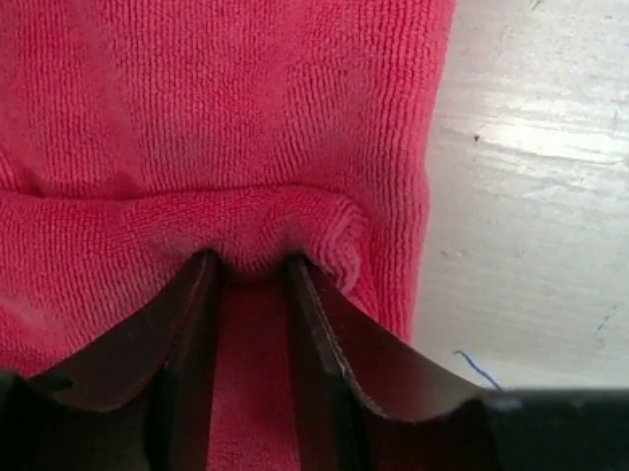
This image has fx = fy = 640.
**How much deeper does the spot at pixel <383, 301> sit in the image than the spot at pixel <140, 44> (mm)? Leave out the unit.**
25

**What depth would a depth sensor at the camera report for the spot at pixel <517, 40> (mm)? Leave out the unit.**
136

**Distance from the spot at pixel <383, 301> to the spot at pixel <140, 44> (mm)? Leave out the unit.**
78

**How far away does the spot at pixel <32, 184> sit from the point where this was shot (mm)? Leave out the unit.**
141

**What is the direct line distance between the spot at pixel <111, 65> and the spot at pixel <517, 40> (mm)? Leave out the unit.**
86

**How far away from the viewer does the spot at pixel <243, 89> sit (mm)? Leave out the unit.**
129

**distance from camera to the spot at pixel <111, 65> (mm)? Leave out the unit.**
127

